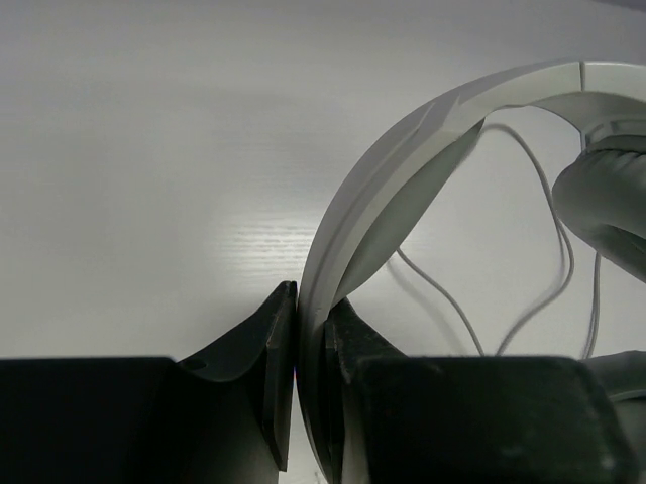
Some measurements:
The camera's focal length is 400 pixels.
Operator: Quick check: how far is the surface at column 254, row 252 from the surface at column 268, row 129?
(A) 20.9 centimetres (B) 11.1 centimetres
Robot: B
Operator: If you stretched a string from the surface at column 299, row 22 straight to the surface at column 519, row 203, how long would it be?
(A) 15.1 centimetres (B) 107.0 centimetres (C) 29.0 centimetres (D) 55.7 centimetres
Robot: C
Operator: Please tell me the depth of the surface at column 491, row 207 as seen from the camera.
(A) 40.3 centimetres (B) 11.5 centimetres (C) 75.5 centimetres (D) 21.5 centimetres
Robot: A
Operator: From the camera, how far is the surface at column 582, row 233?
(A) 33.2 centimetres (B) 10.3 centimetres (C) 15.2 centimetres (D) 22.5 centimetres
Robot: C
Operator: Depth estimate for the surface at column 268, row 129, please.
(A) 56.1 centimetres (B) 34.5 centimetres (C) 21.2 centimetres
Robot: B
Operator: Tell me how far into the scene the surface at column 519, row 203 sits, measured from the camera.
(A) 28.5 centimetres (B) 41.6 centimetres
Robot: B
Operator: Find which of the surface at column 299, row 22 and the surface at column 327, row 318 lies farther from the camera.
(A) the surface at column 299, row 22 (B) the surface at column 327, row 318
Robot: A
